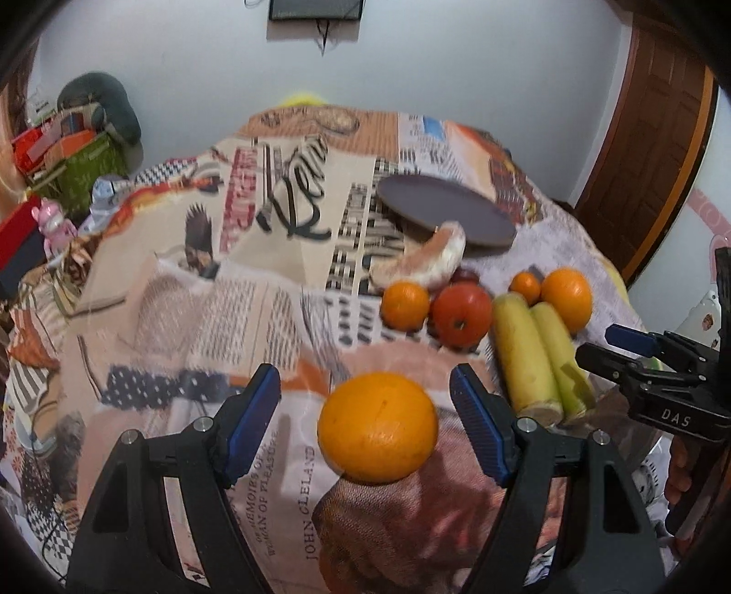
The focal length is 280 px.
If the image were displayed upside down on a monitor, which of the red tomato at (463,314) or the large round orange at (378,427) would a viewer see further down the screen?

the red tomato

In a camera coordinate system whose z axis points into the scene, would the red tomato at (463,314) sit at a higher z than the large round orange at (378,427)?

yes

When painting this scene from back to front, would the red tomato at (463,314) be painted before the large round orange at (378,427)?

yes

